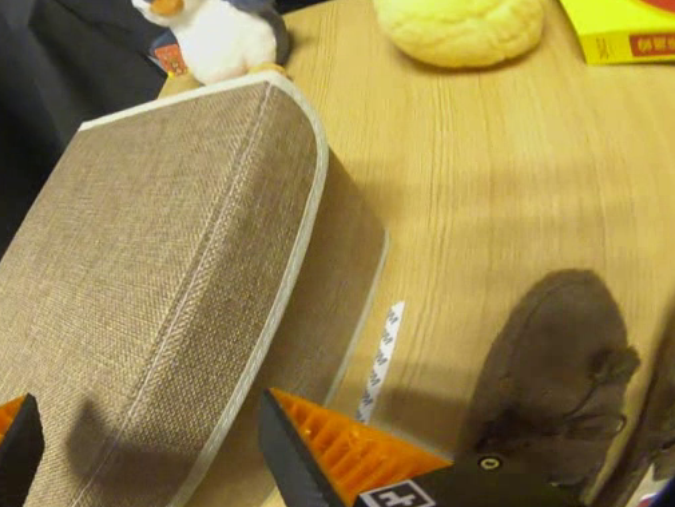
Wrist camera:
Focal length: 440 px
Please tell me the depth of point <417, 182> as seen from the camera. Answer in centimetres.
Roughly 33.9 cm from the viewpoint.
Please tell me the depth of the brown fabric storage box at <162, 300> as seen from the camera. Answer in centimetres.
Roughly 14.9 cm from the viewpoint.
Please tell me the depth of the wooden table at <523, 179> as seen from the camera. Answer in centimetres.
Roughly 29.8 cm from the viewpoint.
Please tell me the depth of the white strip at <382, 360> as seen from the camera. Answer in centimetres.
Roughly 28.3 cm from the viewpoint.
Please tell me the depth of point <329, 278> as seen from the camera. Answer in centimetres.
Roughly 24.2 cm from the viewpoint.
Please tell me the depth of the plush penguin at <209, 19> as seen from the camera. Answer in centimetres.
Roughly 39.4 cm from the viewpoint.
